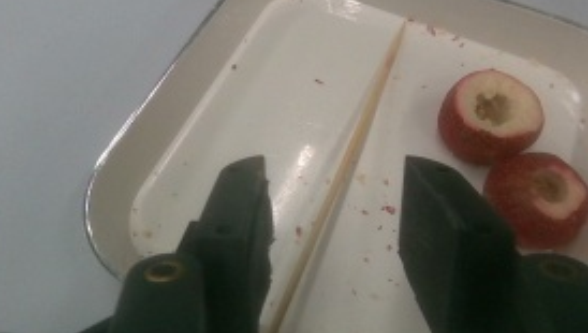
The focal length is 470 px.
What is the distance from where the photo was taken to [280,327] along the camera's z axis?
13.8cm

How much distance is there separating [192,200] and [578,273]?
0.12 metres

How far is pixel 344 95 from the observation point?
17.7 cm

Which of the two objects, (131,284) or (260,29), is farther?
(260,29)

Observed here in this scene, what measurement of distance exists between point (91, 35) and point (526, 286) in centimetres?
18.9

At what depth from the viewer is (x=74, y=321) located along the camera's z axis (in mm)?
141

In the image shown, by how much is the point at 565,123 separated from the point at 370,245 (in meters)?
0.09

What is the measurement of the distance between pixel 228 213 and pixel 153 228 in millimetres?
80

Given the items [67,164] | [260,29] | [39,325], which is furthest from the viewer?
[260,29]

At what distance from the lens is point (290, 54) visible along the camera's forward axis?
18.6 cm

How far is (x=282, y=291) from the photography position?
143mm

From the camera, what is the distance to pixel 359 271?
14.6cm

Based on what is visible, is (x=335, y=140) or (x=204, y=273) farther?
(x=335, y=140)

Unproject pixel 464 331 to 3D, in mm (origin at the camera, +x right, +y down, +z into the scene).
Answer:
(26, 25, 71)

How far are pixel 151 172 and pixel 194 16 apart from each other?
7.8 cm

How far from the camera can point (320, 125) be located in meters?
0.17

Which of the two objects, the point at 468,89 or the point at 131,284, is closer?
the point at 131,284

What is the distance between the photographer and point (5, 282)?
0.15m

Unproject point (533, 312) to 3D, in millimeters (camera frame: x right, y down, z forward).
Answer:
(31, 19, 61)

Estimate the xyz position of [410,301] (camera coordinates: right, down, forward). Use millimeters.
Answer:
(35, 41, 141)

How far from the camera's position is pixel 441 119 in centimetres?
15.9

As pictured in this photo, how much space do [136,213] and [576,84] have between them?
0.17 m

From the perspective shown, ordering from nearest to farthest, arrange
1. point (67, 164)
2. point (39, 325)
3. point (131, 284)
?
point (131, 284) → point (39, 325) → point (67, 164)
